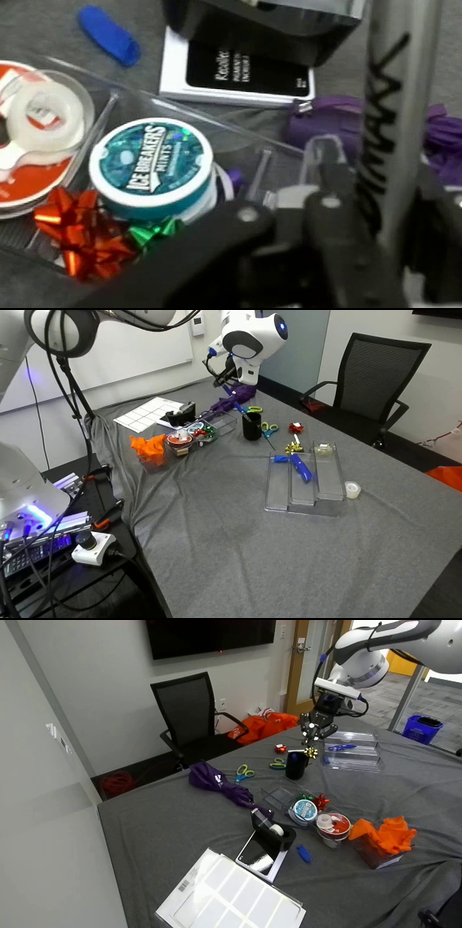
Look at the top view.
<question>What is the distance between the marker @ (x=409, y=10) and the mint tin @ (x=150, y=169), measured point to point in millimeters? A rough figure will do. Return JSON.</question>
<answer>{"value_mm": 271}</answer>
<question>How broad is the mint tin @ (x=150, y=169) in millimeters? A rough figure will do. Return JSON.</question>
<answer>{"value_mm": 76}</answer>
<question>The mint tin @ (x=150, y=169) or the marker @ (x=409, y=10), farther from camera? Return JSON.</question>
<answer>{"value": "mint tin"}</answer>
